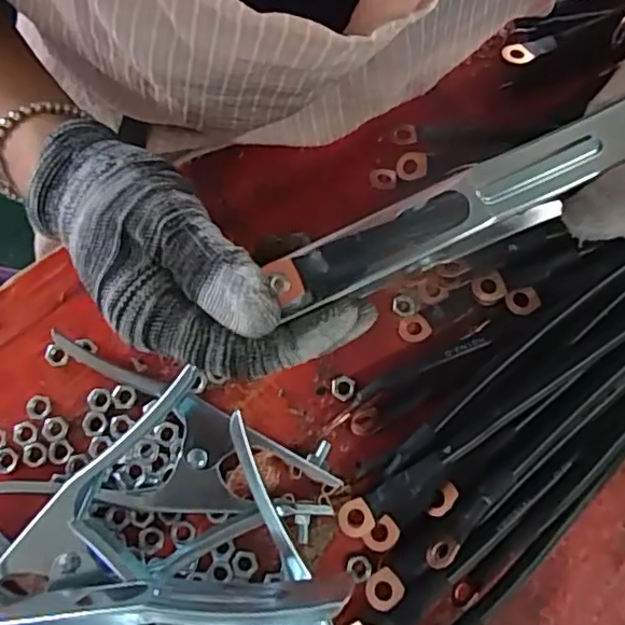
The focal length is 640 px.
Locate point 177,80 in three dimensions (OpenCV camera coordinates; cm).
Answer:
(-5.1, -8.8, 23.3)

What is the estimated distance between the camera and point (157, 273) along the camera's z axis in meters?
0.225

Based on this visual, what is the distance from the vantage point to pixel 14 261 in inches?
44.87

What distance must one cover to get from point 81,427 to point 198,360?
5.58 inches

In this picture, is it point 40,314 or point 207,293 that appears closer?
point 207,293

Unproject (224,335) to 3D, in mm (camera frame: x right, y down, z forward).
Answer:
(-31, 7, 225)

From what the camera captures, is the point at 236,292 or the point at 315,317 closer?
the point at 236,292

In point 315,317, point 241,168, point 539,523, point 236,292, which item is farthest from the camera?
point 241,168

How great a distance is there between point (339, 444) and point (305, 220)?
0.413ft

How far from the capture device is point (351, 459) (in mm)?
342

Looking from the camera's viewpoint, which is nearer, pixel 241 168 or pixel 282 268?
pixel 282 268

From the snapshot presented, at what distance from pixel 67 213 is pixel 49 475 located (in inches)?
6.23

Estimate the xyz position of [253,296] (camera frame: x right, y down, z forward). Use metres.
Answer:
(-0.019, -0.006, 0.206)

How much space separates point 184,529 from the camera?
13.01 inches

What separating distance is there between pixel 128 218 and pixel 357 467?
18.6 centimetres

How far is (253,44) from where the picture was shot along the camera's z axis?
204 mm

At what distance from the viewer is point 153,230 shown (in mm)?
218

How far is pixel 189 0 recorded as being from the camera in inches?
7.36

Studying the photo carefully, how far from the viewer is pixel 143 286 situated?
0.733 feet

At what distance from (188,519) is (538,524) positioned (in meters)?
0.169

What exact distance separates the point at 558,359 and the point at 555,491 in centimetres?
6.3

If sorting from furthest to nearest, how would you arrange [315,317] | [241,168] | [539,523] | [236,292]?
[241,168] > [539,523] > [315,317] > [236,292]

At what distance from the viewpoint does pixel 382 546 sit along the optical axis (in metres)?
0.315
